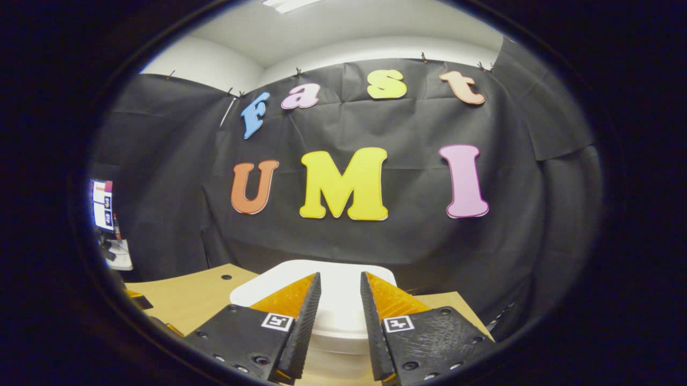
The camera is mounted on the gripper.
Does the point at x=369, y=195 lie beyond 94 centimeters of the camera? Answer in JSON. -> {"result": false}
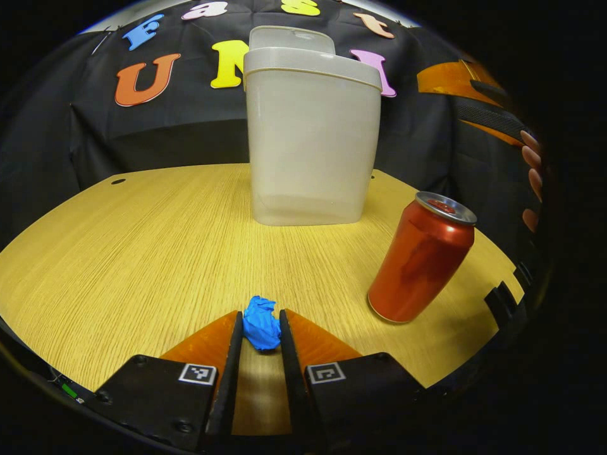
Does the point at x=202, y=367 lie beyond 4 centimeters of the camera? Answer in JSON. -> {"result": true}
